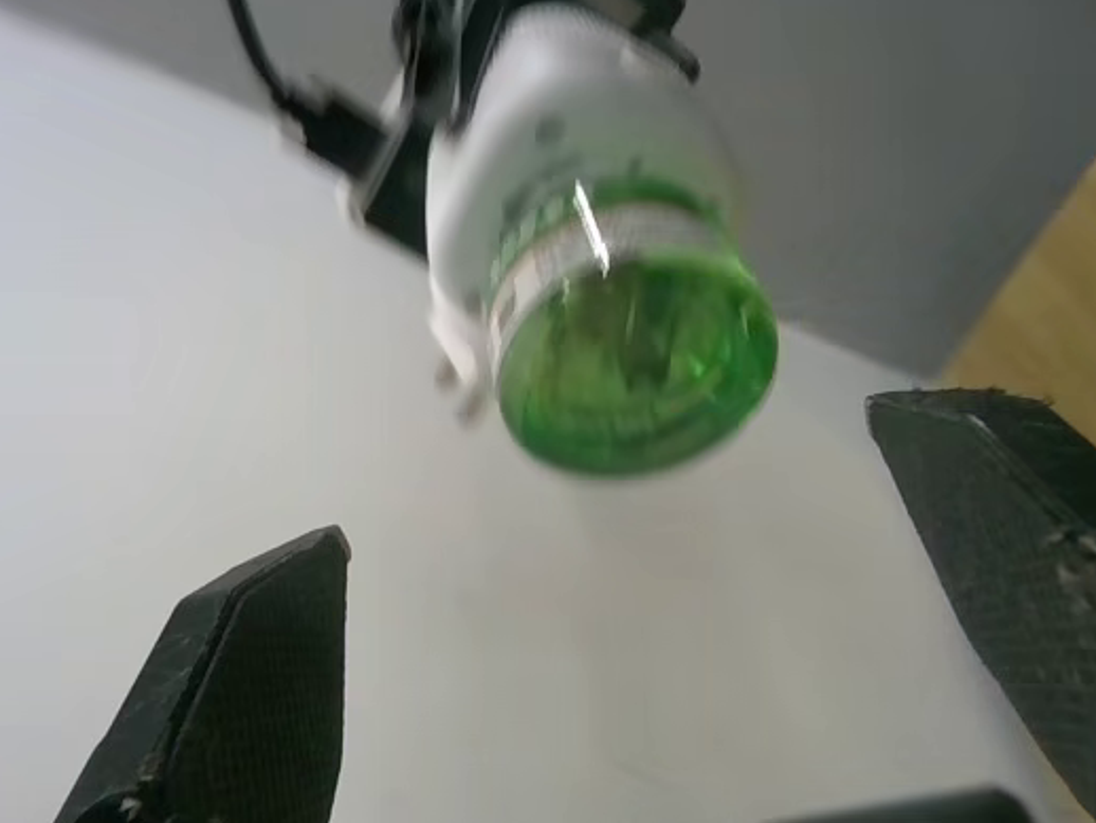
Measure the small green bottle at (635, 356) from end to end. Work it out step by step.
Actual size ≈ 5.2 cm
Edge pixels: (606, 180), (655, 470)
Size in pixels = √((655 - 606)² + (470 - 180)²) = 294 px
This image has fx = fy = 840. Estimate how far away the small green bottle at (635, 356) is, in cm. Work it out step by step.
Depth = focal length · actual size / size in pixels = 840 · 5.2 / 294 = 14.9 cm
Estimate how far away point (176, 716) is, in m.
0.069
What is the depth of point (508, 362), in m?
0.136
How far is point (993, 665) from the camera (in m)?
0.081
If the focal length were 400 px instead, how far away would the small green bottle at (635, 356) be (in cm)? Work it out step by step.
Depth = focal length · actual size / size in pixels = 400 · 5.2 / 294 = 7.1 cm
